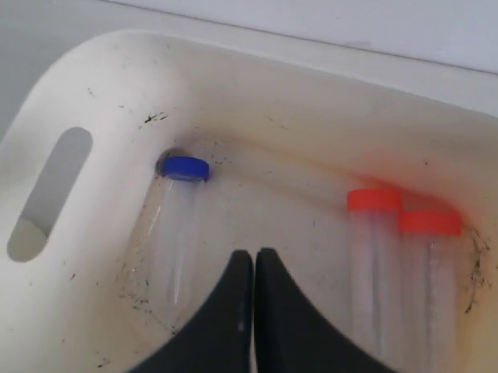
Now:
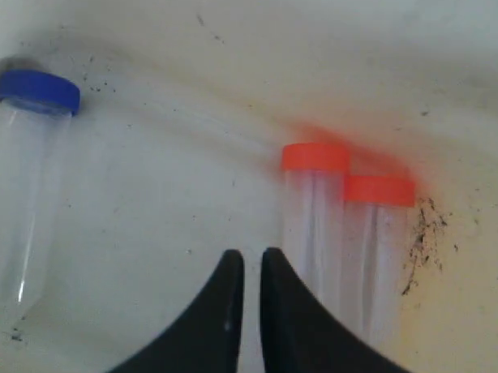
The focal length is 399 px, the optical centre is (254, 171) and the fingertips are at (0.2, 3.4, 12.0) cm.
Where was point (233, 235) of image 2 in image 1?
[314, 262]
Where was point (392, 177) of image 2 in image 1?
[437, 212]
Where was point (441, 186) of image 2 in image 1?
[478, 218]
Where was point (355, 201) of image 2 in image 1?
[409, 232]
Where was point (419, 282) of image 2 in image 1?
[478, 301]
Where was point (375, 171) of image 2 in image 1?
[424, 207]
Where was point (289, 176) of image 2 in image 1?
[353, 215]
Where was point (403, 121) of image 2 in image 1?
[420, 167]
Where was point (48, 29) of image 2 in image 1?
[189, 130]
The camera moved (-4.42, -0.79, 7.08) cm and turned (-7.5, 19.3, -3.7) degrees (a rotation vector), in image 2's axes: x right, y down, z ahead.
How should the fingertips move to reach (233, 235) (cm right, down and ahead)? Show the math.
Match in image 1: (314, 262)
Lens distortion: small
Without the rotation = (314, 262) rotated by (7.5, -19.3, 3.7) degrees = (174, 208)
Disparity in x = 174 - 233 = -59 px
Pixels from centre = 174 - 254 = -80 px
Depth = (focal length * move right - pixels from centre * move ahead) / disparity = (399 * (-4.42) - (-80) * 7.08) / (-59) = (-1763.58 - (-566.4)) / (-59) = -1197.18 / (-59) = 20.3 cm
Right of the camera = (x - centre x) * depth / focal length = (233 - 254) * 20.3 / 399 = -1.1 cm
Down from the camera = (y - centre y) * depth / focal length = (235 - 171) * 20.3 / 399 = 3.3 cm
Offset = (right, down, depth) - fingertips = (-1.1, 3.3, 20.3) - (0.2, 3.4, 12.0) = (-1.3, -0.1, 8.3) cm
Between the fingers? no
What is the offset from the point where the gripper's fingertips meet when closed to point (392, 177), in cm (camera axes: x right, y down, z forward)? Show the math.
Match in image 1: (437, 212)
Lens distortion: small
Without the rotation = (437, 212) rotated by (7.5, -19.3, 3.7) degrees = (290, 164)
Disparity in x = 290 - 392 = -102 px
Pixels from centre = 290 - 254 = 36 px
Depth = (focal length * move right - pixels from centre * move ahead) / disparity = (399 * (-4.42) - 36 * 7.08) / (-102) = (-1763.58 - 254.88) / (-102) = -2018.46 / (-102) = 19.8 cm
Right of the camera = (x - centre x) * depth / focal length = (392 - 254) * 19.8 / 399 = 6.8 cm
Down from the camera = (y - centre y) * depth / focal length = (177 - 171) * 19.8 / 399 = 0.3 cm
Offset = (right, down, depth) - fingertips = (6.8, 0.3, 19.8) - (0.2, 3.4, 12.0) = (6.6, -3.1, 7.8) cm
Between the fingers? no
